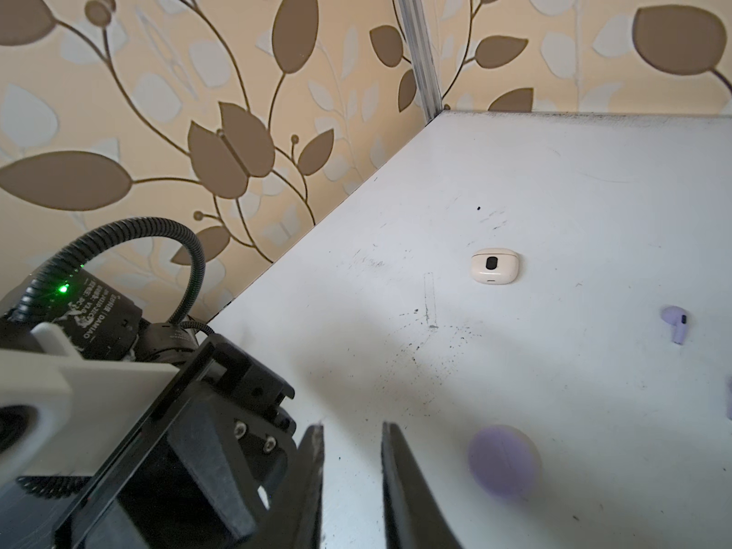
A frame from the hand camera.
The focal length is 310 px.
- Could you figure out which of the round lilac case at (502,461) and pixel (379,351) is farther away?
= pixel (379,351)
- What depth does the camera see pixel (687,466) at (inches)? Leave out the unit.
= 9.2
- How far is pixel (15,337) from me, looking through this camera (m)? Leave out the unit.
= 0.090
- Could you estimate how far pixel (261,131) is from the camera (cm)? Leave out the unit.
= 56.1
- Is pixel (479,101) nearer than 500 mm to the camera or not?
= Nope.
